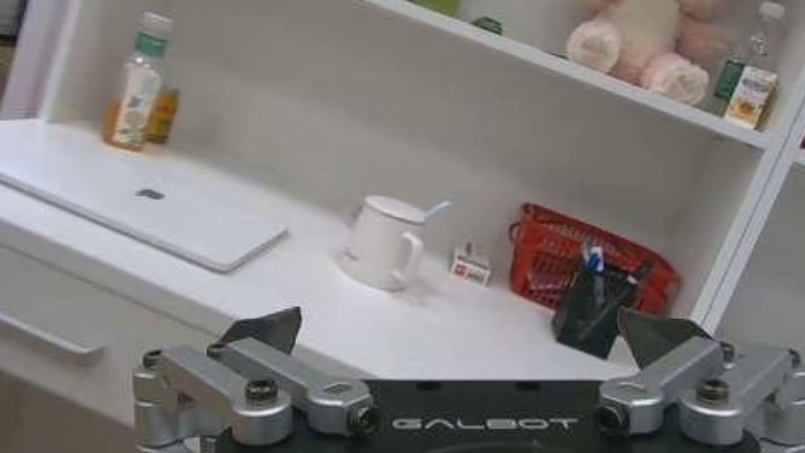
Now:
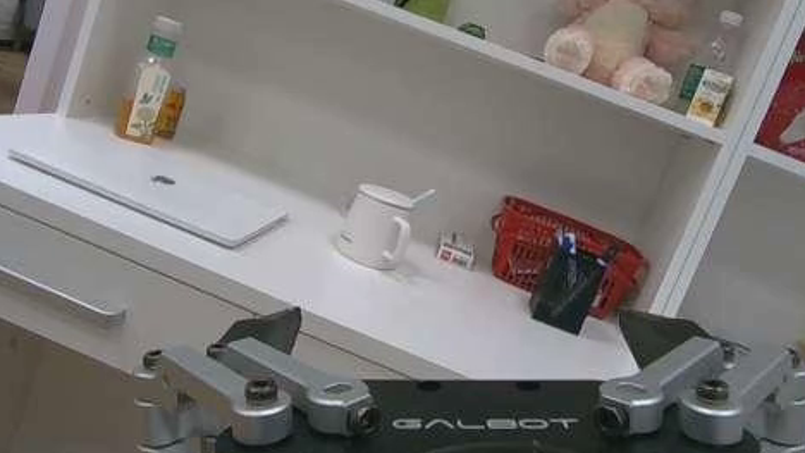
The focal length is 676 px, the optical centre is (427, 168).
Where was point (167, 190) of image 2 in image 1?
[155, 206]
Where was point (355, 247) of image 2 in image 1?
[361, 266]
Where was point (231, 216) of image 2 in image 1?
[223, 235]
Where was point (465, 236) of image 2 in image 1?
[480, 248]
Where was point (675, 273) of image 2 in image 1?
[712, 289]
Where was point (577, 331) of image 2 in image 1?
[605, 355]
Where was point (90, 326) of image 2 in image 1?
[66, 363]
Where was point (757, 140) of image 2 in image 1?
[803, 144]
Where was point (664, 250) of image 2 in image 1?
[700, 264]
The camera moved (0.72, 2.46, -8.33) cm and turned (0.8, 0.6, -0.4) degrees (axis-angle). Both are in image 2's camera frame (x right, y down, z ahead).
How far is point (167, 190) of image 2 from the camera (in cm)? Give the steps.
In image 1: (155, 206)
Lens distortion: small
Without the rotation = (155, 206) rotated by (-0.8, -0.6, 0.4) degrees = (146, 214)
Disparity in y = 214 - 190 = 24 px
Pixels from centre = 214 - 168 = 46 px
Depth = (focal length * move down - pixels from centre * move ahead) / disparity = (676 * 2.46 - 46 * (-8.33)) / 24 = (1662.96 - (-383.18)) / 24 = 2046.14 / 24 = 85.3 cm
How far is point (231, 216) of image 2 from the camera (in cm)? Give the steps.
In image 1: (223, 235)
Lens distortion: small
Without the rotation = (223, 235) rotated by (-0.8, -0.6, 0.4) degrees = (214, 243)
Disparity in y = 243 - 216 = 27 px
Pixels from centre = 243 - 168 = 75 px
Depth = (focal length * move down - pixels from centre * move ahead) / disparity = (676 * 2.46 - 75 * (-8.33)) / 27 = (1662.96 - (-624.75)) / 27 = 2287.71 / 27 = 84.7 cm
